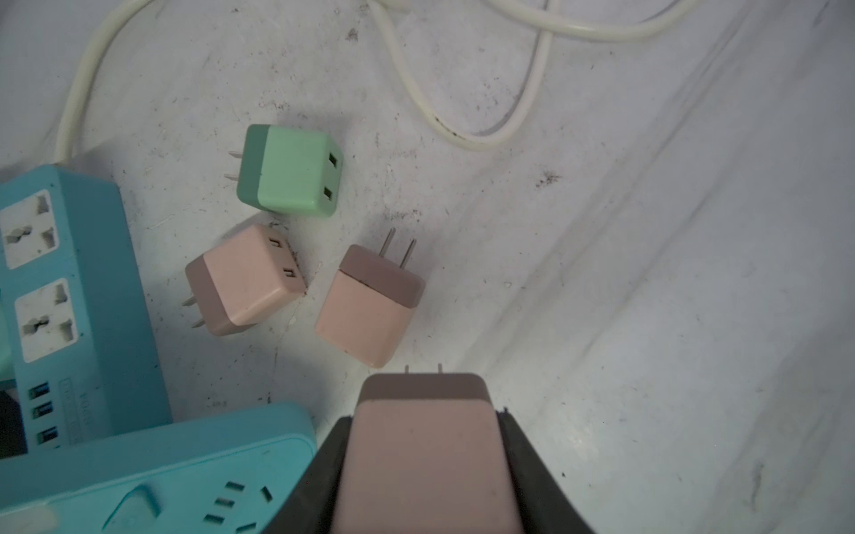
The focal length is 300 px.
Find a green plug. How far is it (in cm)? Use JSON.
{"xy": [292, 162], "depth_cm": 15.6}
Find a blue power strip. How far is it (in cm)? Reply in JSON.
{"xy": [78, 327], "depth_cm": 15.5}
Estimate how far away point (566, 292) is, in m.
0.160
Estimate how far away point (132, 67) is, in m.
0.205
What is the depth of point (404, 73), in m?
0.177
